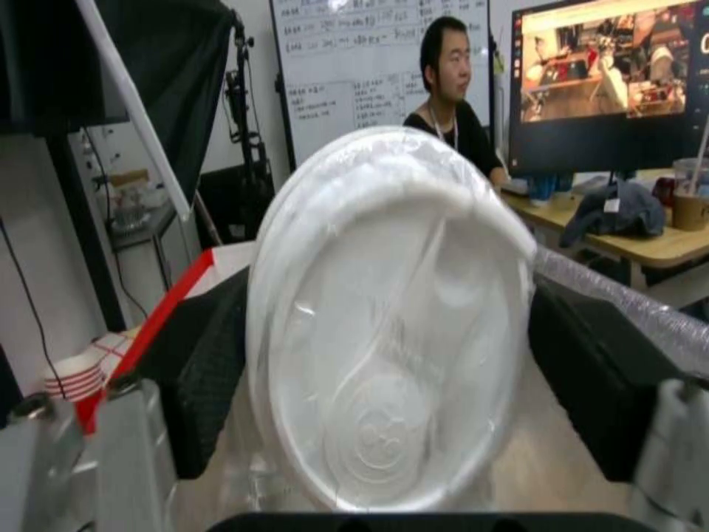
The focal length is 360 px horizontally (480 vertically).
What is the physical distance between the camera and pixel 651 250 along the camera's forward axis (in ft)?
2.890

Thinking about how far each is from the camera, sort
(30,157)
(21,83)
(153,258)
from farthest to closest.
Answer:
(153,258)
(30,157)
(21,83)

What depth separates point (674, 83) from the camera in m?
0.936

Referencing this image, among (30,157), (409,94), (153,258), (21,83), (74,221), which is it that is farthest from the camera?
(409,94)

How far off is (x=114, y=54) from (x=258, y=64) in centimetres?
147.1

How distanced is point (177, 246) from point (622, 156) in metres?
2.032

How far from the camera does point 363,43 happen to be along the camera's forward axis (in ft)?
7.277

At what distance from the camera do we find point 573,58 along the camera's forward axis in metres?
1.008

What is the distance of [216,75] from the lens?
42.67 inches

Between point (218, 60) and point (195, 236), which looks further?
point (195, 236)

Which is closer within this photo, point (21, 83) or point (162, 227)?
point (21, 83)

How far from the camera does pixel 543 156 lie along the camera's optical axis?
3.557ft

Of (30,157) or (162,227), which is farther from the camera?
(162,227)

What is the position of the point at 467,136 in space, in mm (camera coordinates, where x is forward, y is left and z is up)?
(1669, -519, 464)

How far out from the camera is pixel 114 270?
49.82 inches

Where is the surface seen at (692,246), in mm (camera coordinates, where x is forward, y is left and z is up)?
(861, -813, 42)

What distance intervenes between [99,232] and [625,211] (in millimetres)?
1577

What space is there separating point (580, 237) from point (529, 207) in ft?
0.660

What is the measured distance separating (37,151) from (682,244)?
1653 millimetres

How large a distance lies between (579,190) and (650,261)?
43.9 centimetres

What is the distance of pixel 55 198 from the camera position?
989 millimetres

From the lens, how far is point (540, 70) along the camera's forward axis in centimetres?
104.0

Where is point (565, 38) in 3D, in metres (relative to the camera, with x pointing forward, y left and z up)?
(1.005, -0.593, 0.489)
